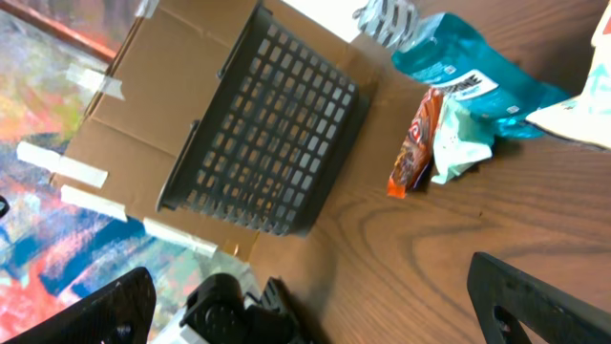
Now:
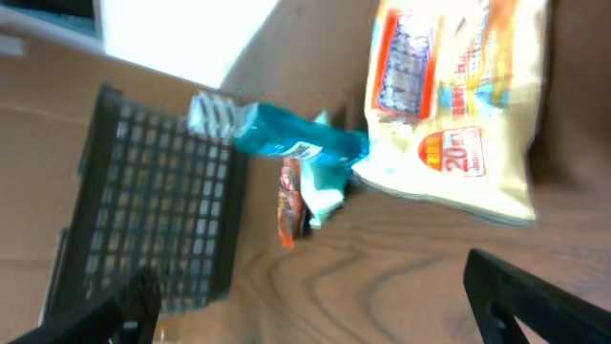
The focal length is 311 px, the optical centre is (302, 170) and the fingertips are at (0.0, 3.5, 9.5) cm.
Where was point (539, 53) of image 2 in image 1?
out of view
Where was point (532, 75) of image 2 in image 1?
out of view
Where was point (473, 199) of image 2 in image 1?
out of view
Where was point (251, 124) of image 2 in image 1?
[429, 35]
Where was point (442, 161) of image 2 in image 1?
out of view
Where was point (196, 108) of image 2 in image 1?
[377, 2]
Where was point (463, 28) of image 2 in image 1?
out of view
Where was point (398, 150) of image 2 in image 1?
out of view
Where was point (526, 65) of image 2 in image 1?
out of view
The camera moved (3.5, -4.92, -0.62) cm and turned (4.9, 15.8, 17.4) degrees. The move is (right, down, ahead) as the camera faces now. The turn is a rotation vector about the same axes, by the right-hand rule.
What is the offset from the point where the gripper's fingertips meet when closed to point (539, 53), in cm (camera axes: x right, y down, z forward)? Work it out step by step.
Same point in image 1: out of view, so can't triangulate
Depth by eye: about 17.1 cm
Right of the camera: about 13.2 cm
Down from the camera: about -6.6 cm
Offset = (right, down, depth) - fingertips = (13.2, -6.6, 17.1) - (0.0, 3.5, 9.5) = (13.2, -10.1, 7.6) cm
Is that point where the fingertips would close? no
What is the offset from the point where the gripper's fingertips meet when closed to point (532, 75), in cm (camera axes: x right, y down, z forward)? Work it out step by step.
Same point in image 1: out of view, so can't triangulate
Depth by eye: about 16.9 cm
Right of the camera: about 12.7 cm
Down from the camera: about -5.2 cm
Offset = (right, down, depth) - fingertips = (12.7, -5.2, 16.9) - (0.0, 3.5, 9.5) = (12.7, -8.7, 7.4) cm
Is that point where the fingertips would close? no
